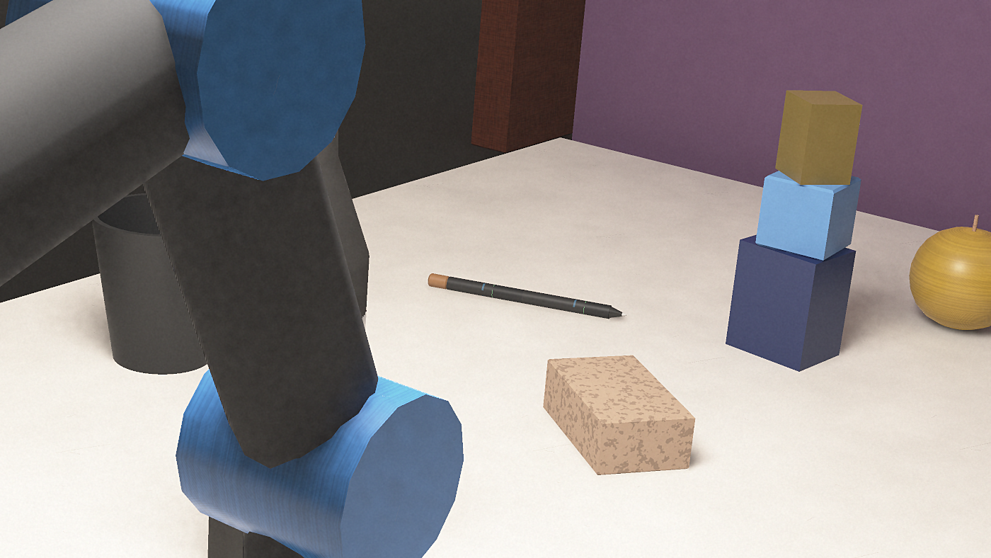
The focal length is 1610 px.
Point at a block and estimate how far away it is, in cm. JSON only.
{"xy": [788, 304], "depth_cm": 92.1}
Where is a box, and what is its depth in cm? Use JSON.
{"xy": [618, 415], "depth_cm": 77.6}
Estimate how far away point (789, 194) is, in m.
0.909
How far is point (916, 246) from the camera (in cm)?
117.6
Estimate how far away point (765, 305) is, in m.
0.933
